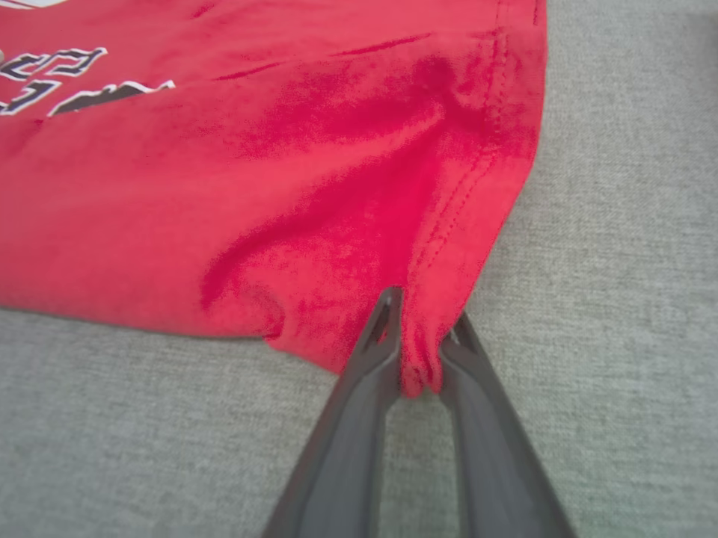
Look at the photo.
### Compare the depth of point (x=179, y=457) and point (x=58, y=307); which is closer to the camera? Answer in a sentence.
Of point (x=179, y=457) and point (x=58, y=307), the one in front from the camera's view is point (x=179, y=457).

### Check if point (x=574, y=63) is closer to camera than point (x=313, y=314). (yes/no)
no

### Point (x=562, y=68) and point (x=296, y=360): which of them is farther from the lens? Answer in a sentence.
Depth comparison of point (x=562, y=68) and point (x=296, y=360): the farther is point (x=562, y=68).

